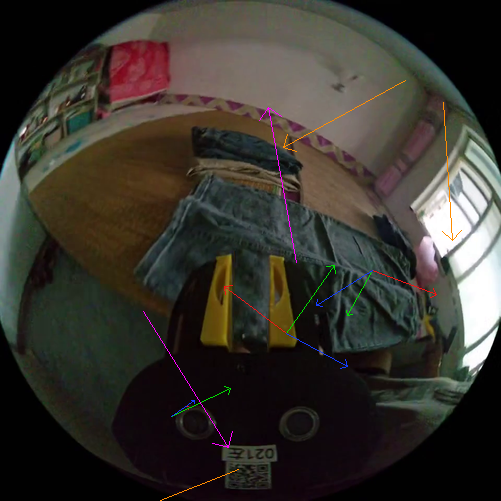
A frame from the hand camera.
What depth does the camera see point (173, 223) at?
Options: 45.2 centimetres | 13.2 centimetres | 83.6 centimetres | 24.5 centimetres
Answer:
24.5 centimetres
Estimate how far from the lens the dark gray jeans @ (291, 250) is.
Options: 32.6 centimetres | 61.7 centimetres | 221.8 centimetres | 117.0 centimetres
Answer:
32.6 centimetres
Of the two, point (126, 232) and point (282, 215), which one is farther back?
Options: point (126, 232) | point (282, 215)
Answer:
point (282, 215)
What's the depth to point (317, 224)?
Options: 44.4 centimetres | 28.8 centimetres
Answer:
44.4 centimetres
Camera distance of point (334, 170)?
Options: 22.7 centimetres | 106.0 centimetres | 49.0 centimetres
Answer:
106.0 centimetres
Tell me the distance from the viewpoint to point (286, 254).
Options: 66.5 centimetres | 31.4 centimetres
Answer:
31.4 centimetres
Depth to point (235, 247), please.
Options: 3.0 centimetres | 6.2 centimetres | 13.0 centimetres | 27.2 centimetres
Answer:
27.2 centimetres
